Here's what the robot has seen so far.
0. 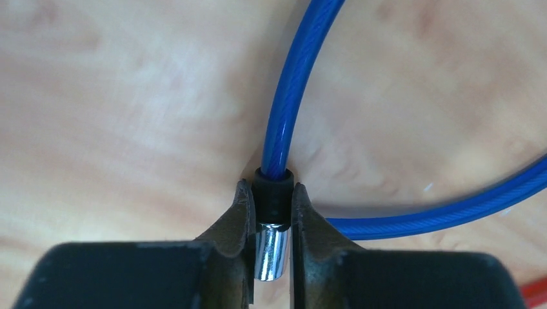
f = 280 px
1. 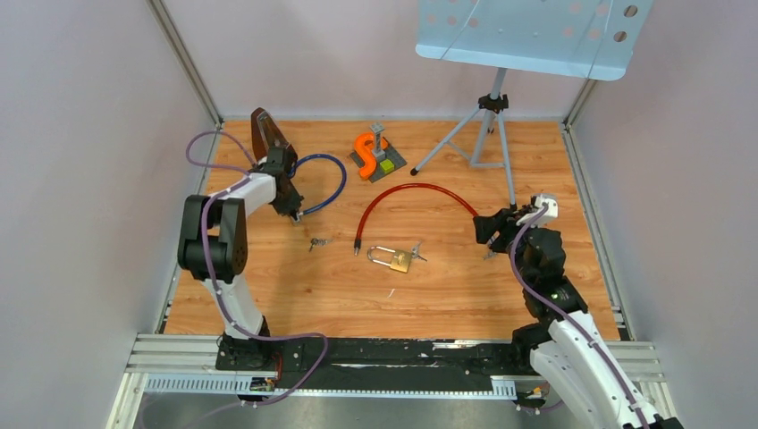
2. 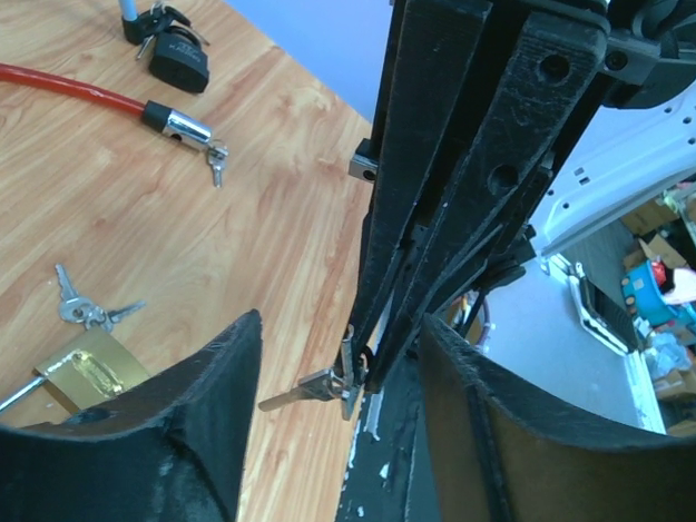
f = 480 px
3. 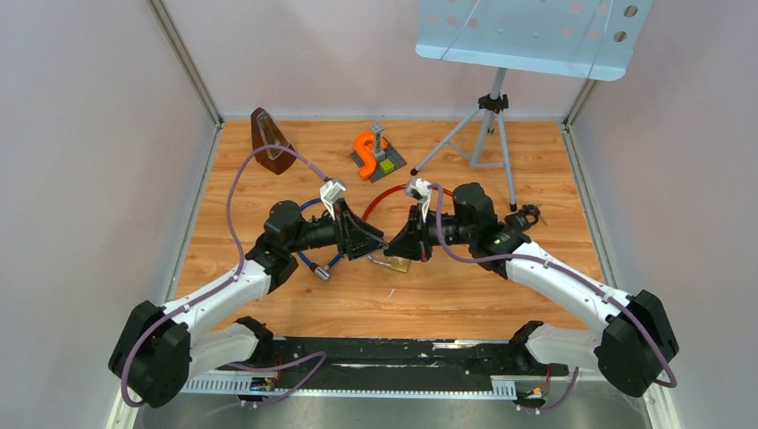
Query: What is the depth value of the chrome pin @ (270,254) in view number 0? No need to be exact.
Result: 6 inches.
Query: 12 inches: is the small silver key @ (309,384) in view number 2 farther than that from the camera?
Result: No.
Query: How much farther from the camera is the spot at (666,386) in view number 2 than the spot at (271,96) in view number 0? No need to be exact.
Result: 109 inches.
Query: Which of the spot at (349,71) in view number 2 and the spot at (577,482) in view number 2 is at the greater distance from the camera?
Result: The spot at (349,71) in view number 2.
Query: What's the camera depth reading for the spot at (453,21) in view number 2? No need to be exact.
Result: 5 inches.
